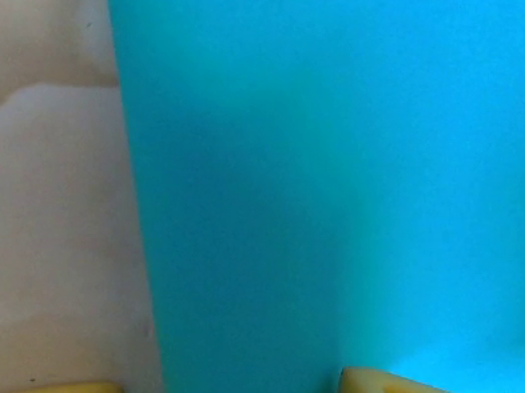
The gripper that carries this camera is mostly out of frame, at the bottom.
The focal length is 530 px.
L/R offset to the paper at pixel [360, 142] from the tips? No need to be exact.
To line the gripper up with the paper at pixel [360, 142], it needs to move 2 cm to the right.
